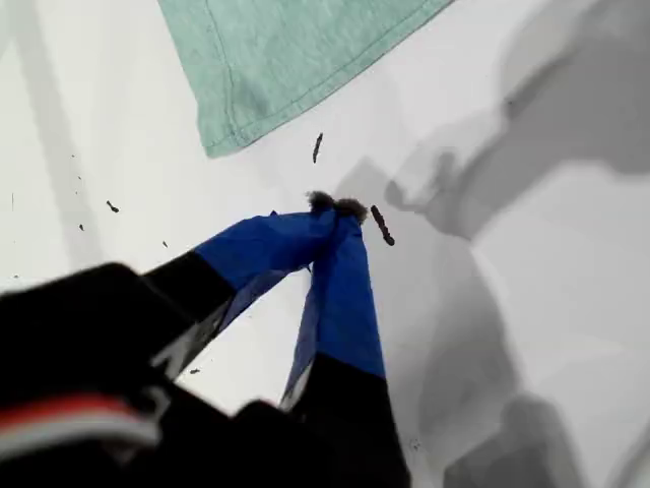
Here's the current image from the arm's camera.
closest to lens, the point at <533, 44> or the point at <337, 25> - The point at <533, 44>
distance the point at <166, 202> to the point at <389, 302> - 0.126 m
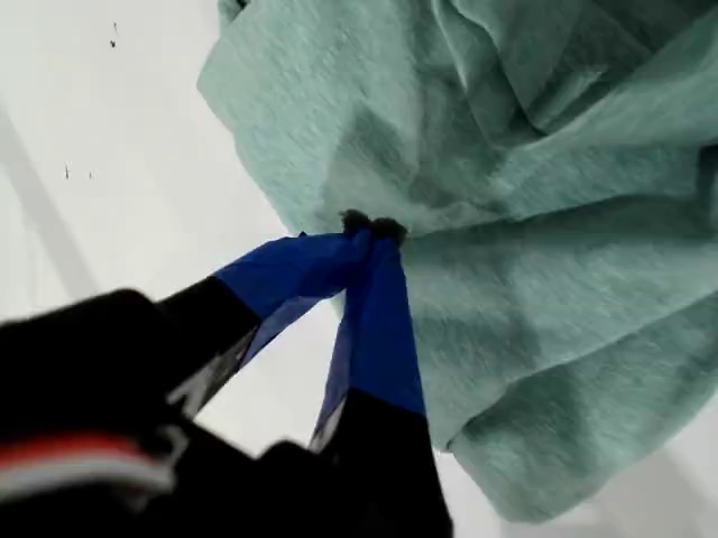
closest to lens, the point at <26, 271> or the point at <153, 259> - The point at <153, 259>
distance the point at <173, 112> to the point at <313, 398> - 0.137 m
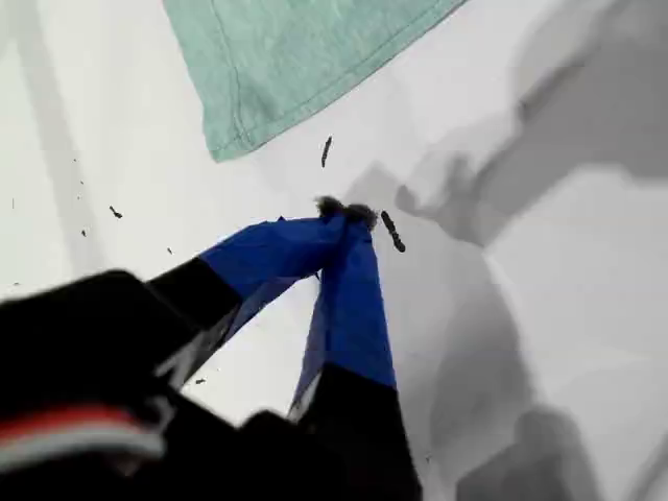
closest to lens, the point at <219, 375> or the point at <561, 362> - The point at <561, 362>
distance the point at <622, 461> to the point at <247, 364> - 0.146 m
